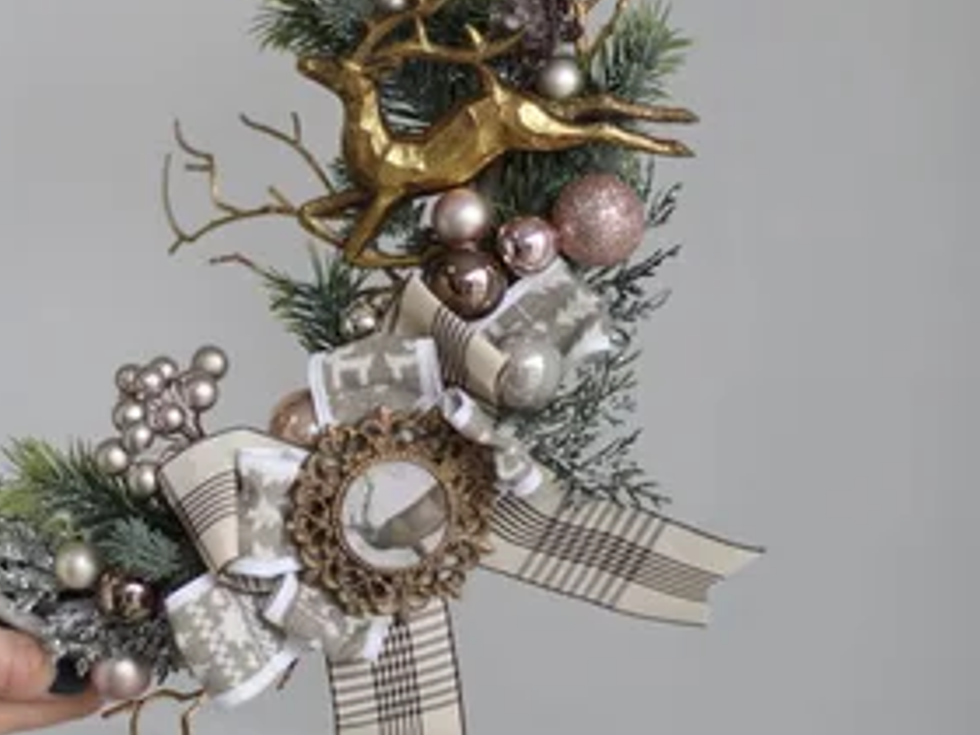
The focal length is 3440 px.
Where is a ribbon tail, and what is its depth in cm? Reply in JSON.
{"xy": [610, 554], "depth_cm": 105.0}
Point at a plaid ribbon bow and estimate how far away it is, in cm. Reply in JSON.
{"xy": [519, 537], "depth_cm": 106.0}
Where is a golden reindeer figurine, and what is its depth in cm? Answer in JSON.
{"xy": [456, 127], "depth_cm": 105.1}
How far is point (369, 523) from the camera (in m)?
1.056
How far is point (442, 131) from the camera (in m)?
1.055
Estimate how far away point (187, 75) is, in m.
1.415
